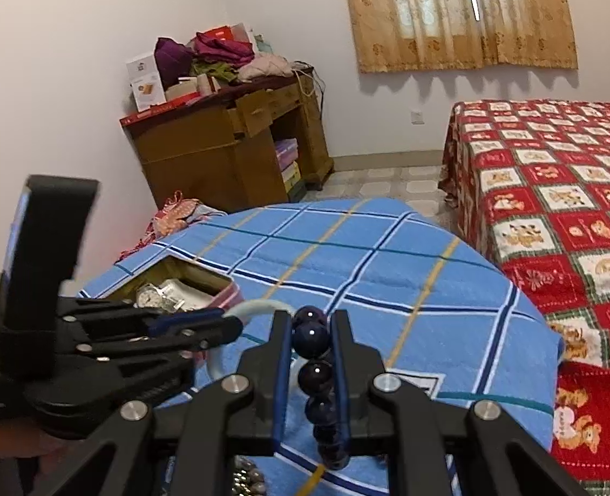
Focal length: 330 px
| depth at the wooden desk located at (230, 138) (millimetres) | 1240 |
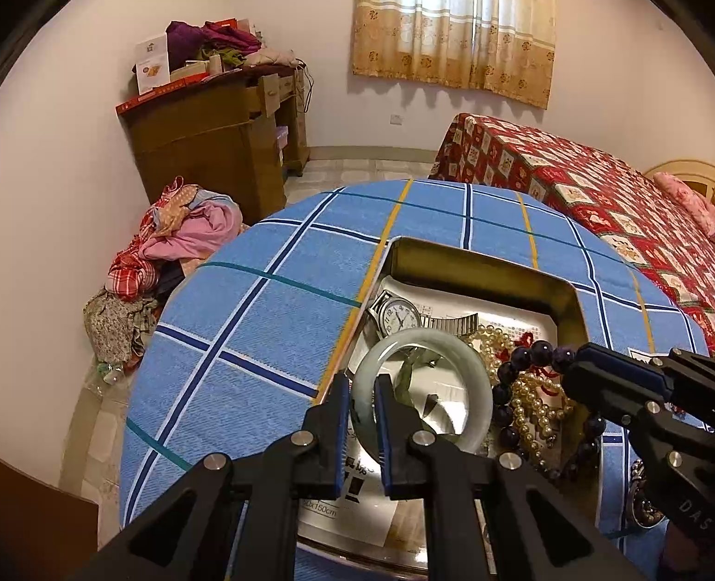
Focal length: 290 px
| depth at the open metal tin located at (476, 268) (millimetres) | 202 |
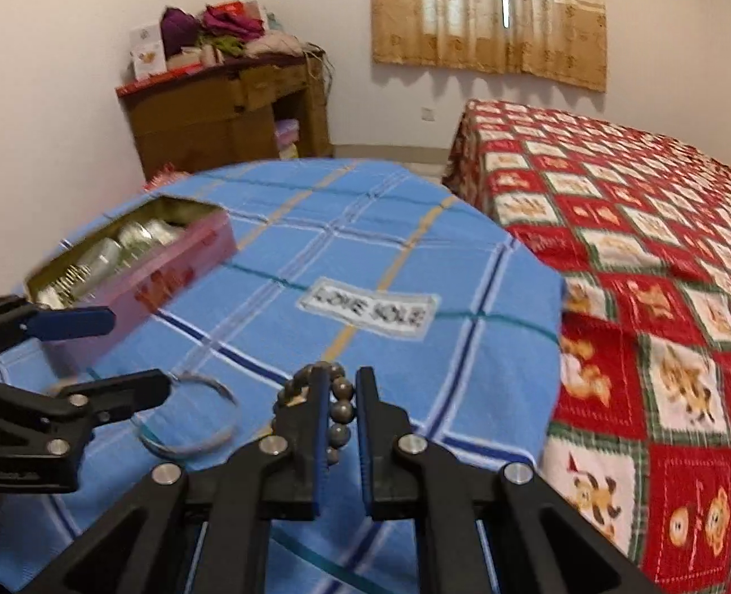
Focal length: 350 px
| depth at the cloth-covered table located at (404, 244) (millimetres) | 290 |
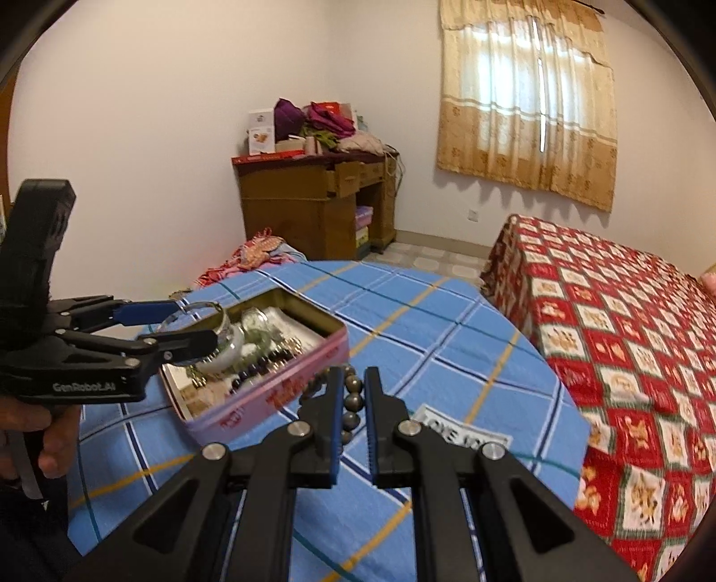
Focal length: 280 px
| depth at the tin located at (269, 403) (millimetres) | 241 |
